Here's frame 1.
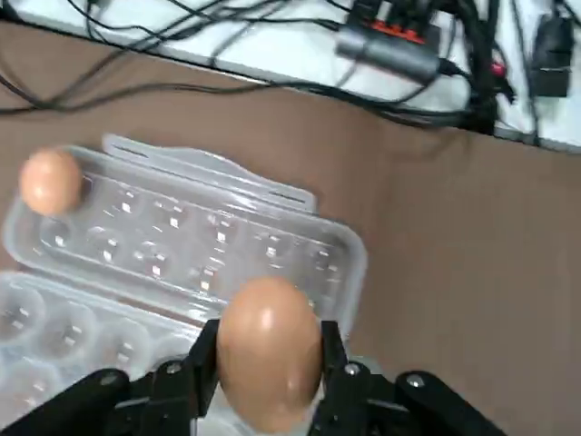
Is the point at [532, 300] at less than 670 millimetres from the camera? Yep.
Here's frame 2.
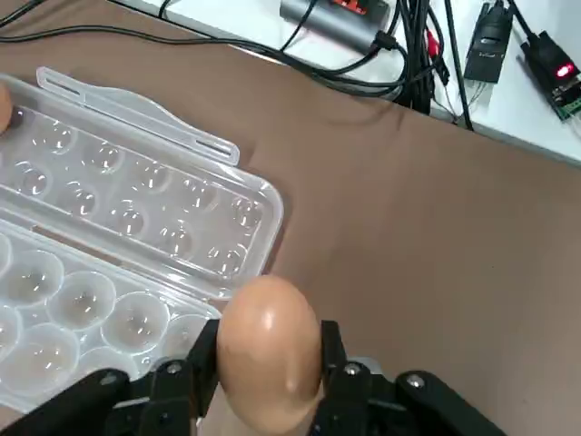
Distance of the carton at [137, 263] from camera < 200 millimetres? Nope.
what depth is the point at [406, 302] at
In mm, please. It's about 321 millimetres away.
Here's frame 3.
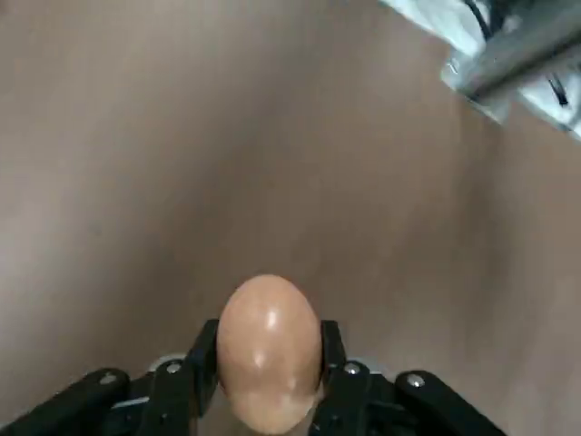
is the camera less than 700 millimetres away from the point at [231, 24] Yep.
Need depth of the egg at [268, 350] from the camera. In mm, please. Close to 126 millimetres.
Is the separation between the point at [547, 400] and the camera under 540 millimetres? Yep.
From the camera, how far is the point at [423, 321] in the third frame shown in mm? Looks like 308 millimetres.
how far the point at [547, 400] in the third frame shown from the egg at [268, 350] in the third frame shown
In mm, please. About 345 millimetres apart.
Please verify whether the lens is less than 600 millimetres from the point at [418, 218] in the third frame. Yep.
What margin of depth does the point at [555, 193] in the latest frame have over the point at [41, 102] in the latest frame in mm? 91 millimetres more distance.
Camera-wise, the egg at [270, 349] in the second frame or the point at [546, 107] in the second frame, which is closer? Going with the egg at [270, 349] in the second frame.
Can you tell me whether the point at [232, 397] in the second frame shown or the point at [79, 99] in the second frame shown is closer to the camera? The point at [232, 397] in the second frame shown.
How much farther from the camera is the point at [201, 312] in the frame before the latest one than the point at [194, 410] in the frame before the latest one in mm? Just about 195 millimetres.
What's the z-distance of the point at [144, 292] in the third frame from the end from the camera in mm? 305 millimetres or so.
